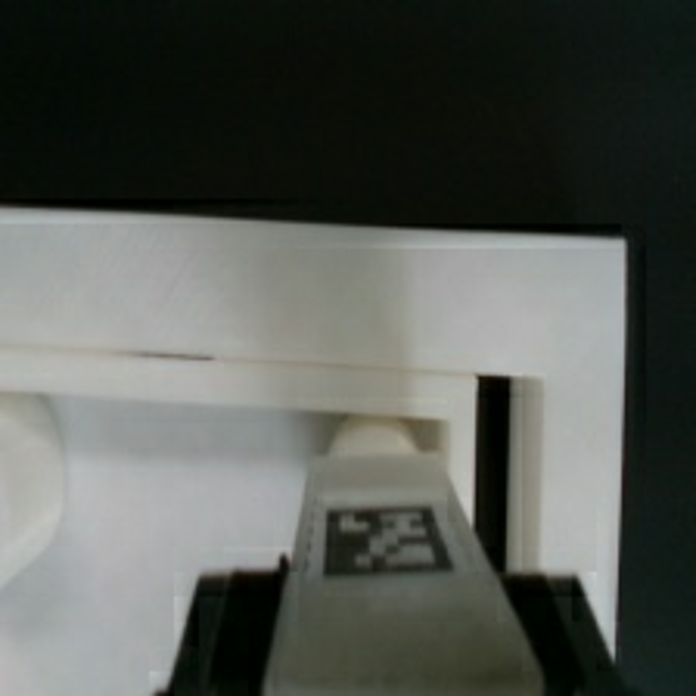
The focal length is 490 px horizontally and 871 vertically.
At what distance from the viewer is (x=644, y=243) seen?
14.5 centimetres

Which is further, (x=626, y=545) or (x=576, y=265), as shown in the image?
(x=626, y=545)

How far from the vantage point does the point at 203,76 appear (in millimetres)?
148

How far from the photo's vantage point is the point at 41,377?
0.414 ft

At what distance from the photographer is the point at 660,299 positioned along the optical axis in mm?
146

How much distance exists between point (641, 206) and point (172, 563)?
0.154m

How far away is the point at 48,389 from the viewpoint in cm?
12.7

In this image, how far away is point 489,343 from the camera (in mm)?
122

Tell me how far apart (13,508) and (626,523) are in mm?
173

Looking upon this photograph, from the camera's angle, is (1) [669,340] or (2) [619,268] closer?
(2) [619,268]

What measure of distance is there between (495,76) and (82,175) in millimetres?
126

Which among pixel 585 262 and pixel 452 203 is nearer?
pixel 585 262

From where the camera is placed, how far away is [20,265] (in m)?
0.125

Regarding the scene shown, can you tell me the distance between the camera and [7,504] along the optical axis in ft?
0.419

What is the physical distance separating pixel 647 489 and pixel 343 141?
10.9 centimetres

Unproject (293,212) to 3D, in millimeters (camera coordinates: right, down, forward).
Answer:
(-18, -22, 149)

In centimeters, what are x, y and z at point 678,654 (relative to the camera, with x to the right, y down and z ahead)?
(10.0, 5.4, 15.0)

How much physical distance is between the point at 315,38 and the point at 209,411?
0.071m

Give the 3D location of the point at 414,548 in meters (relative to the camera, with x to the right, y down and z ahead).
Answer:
(0.010, 0.018, 0.077)

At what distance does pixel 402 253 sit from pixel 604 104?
0.232ft

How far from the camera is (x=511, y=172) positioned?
0.146m
